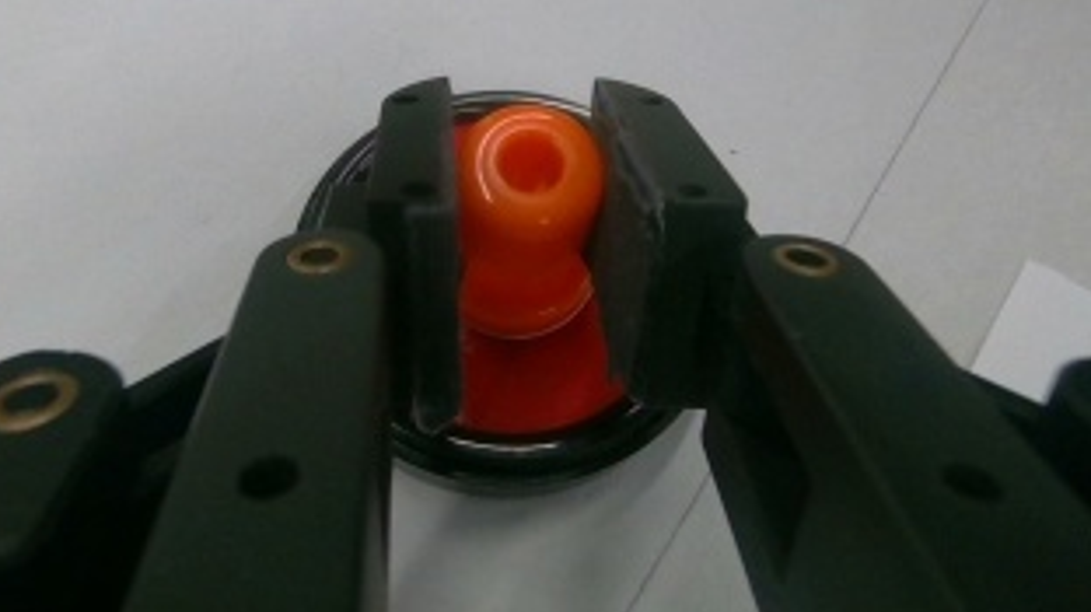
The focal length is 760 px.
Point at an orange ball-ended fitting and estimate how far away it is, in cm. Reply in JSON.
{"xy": [526, 152], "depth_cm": 10.0}
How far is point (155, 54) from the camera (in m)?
0.156
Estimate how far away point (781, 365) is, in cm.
6.4
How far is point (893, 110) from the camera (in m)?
0.151
